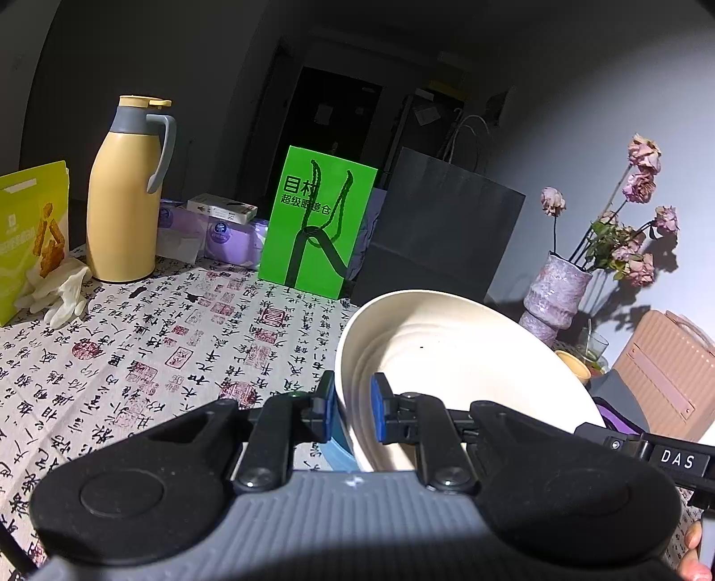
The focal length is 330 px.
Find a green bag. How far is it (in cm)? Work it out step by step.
Pixel: (317, 224)
Edges: (295, 289), (333, 155)
Span in the image = √((333 − 295)² + (289 − 155)²) = 139 px
True span ≈ 28.5 cm
Distance = focal length × true span / span in the image = 330 × 28.5 / 139 = 67.7 cm
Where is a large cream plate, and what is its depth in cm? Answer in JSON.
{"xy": [455, 357], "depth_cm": 23.4}
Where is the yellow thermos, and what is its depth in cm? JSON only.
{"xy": [125, 191], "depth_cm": 43.1}
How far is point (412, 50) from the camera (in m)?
3.202
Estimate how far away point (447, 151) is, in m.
3.027
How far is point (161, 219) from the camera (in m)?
0.633
